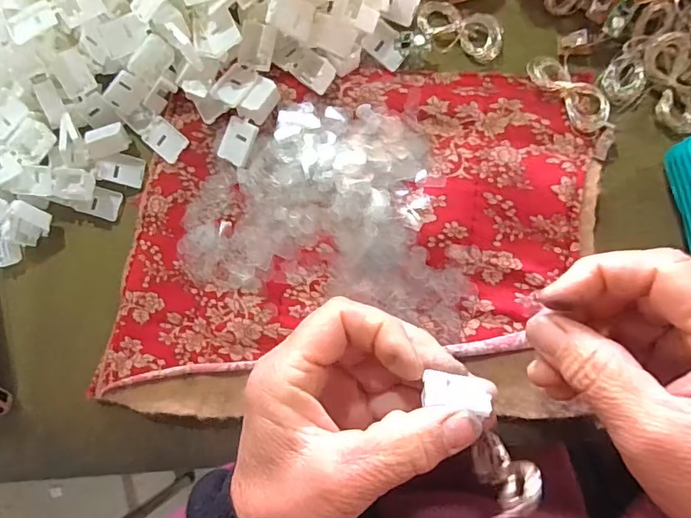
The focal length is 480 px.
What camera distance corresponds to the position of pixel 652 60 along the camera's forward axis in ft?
0.932

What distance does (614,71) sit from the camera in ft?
0.947

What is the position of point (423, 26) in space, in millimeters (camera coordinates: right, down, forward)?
(47, -142, 308)

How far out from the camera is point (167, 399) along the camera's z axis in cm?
28.2

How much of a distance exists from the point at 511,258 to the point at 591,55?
0.129 m

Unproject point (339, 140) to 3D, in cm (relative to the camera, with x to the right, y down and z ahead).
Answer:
(-0.5, -7.1, 29.4)

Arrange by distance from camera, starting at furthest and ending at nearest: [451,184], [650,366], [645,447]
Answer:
[451,184] > [650,366] > [645,447]

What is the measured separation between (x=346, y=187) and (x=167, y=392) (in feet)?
0.543

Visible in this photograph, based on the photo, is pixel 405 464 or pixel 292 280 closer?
pixel 405 464

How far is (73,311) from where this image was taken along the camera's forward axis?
320mm

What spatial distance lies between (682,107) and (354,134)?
0.182 m

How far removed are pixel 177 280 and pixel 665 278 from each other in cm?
24.9

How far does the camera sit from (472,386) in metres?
0.211

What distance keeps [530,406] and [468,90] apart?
185 millimetres

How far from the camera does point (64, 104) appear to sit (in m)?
0.298

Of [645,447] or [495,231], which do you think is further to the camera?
[495,231]

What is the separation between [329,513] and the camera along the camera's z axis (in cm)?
18.2

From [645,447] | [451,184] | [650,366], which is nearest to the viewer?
[645,447]

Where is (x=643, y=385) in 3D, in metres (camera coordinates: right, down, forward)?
(0.114, 0.049, 0.191)

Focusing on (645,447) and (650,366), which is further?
(650,366)

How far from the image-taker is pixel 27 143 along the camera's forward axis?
29.9cm

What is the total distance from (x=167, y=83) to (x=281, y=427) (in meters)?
0.223

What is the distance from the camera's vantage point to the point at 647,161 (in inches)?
11.33
